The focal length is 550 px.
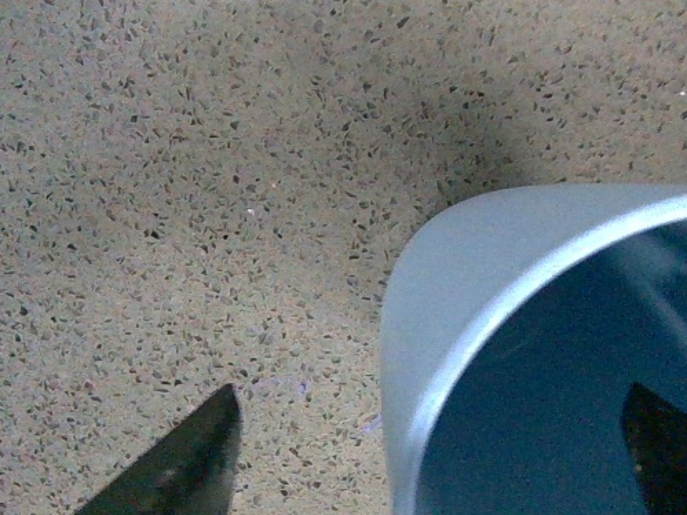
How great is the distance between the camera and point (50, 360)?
6.81 inches

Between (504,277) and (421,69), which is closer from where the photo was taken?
(504,277)

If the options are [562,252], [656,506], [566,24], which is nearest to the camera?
[562,252]

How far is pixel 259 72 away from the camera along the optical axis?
16.8 cm

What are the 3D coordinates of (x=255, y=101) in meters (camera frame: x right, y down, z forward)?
(-0.026, -0.046, 0.168)

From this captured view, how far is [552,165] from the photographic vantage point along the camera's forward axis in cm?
16.8

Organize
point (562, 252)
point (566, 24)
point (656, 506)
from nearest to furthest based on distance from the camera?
point (562, 252)
point (656, 506)
point (566, 24)

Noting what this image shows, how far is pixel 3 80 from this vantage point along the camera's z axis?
0.169 meters

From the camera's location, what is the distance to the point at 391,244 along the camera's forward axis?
0.170 metres

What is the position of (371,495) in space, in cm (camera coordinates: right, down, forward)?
(0.9, 7.7, 17.5)

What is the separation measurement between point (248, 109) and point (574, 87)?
9.9 centimetres

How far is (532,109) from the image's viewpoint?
167mm

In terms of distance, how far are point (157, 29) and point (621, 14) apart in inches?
5.48

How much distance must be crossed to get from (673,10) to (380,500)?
0.179m

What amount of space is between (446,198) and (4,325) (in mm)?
141

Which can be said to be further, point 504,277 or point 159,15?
point 159,15

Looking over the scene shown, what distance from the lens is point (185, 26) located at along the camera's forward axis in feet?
0.550

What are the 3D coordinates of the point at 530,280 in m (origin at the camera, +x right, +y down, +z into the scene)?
(0.023, 0.003, 0.065)

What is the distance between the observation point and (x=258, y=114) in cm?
16.8

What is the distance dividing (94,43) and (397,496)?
6.21 inches

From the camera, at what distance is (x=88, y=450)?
0.174 m

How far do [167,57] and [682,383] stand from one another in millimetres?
164
